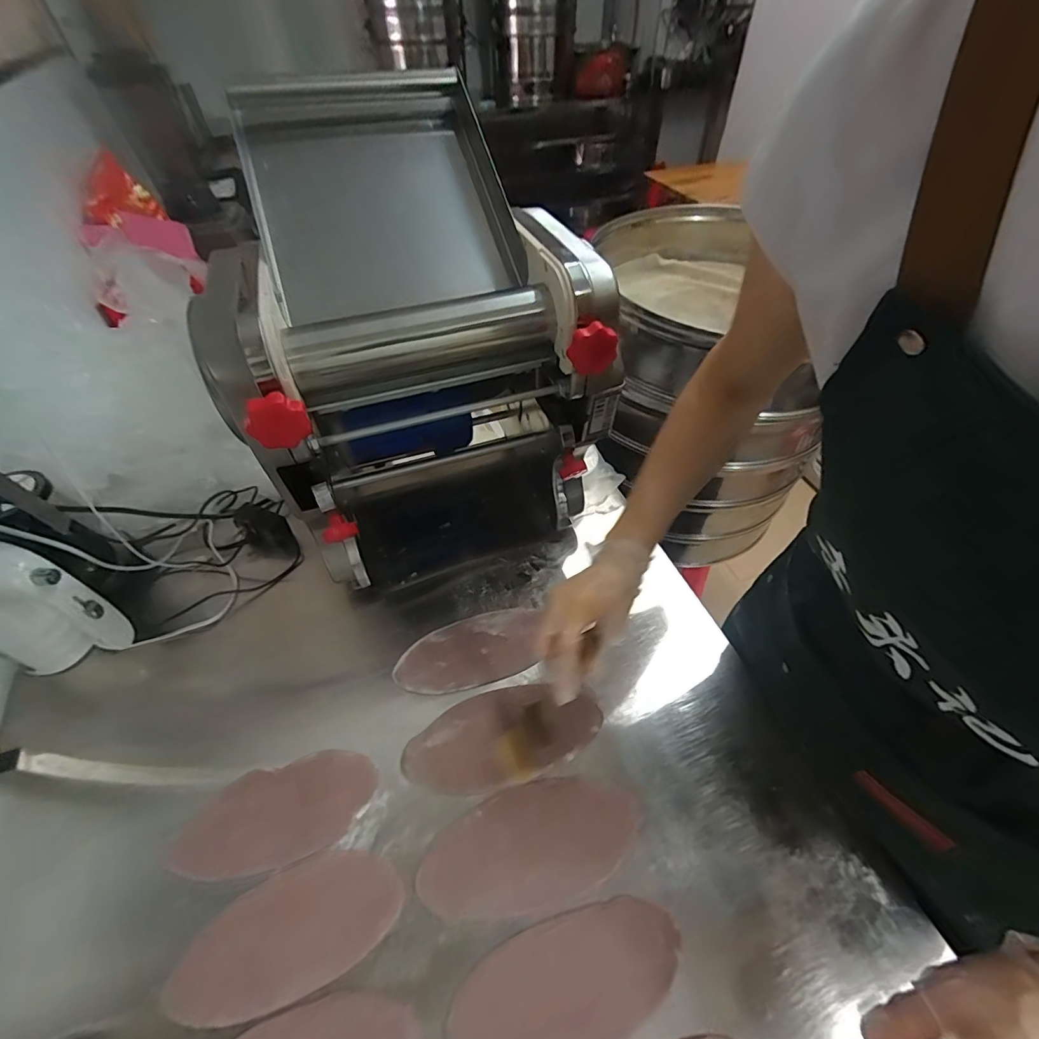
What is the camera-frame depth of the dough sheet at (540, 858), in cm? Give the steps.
Edges: (415, 886), (638, 819)
Real size parallel to the image plane ≈ 21.5 cm
Size in the image = √((638 - 415)² + (886 - 819)²) = 233 px
Focal length ≈ 470 px
Distance = focal length · real size / size in the image = 470 · 21.5 / 233 = 43.4 cm
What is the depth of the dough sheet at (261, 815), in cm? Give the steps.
Edges: (173, 849), (377, 787)
Real size parallel to the image plane ≈ 20.2 cm
Size in the image = √((377 - 173)² + (849 - 787)²) = 213 px
Distance = focal length · real size / size in the image = 470 · 20.2 / 213 = 44.6 cm
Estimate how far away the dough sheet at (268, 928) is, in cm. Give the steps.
Edges: (164, 1012), (397, 872)
Real size parallel to the image plane ≈ 22.7 cm
Size in the image = √((397 - 164)² + (1012 - 872)²) = 272 px
Distance = focal length · real size / size in the image = 470 · 22.7 / 272 = 39.2 cm
